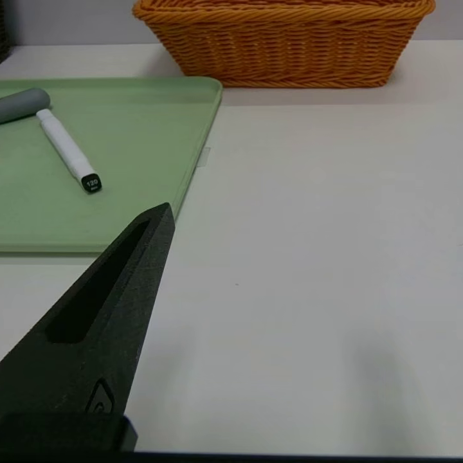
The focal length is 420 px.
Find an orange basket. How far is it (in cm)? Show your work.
Pixel: (247, 42)
Edges: (163, 43), (406, 43)
Apparent span = 406 - 163 = 243 px
Physical span ≈ 24.2 cm
Distance = focal length × physical span / apparent span = 420 × 24.2 / 243 = 41.8 cm
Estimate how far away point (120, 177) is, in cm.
32.9
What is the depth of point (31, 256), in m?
0.266
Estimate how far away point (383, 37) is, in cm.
39.9
